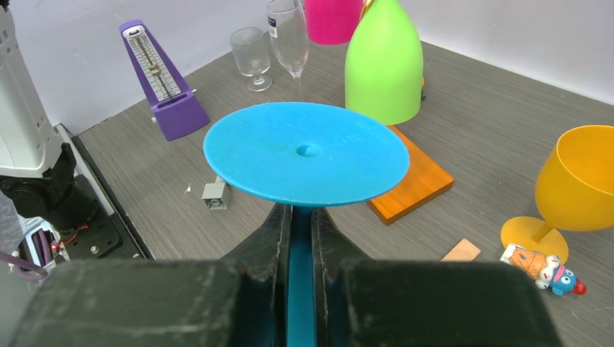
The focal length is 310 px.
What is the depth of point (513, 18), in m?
0.580
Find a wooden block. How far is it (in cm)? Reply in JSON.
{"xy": [427, 182], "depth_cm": 45.1}
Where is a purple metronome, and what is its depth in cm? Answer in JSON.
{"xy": [179, 113], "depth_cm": 58.7}
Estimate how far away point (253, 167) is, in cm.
10.4
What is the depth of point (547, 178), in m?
0.301
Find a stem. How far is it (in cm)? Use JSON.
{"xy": [540, 235], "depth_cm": 38.0}
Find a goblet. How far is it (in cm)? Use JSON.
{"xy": [574, 184], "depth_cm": 26.8}
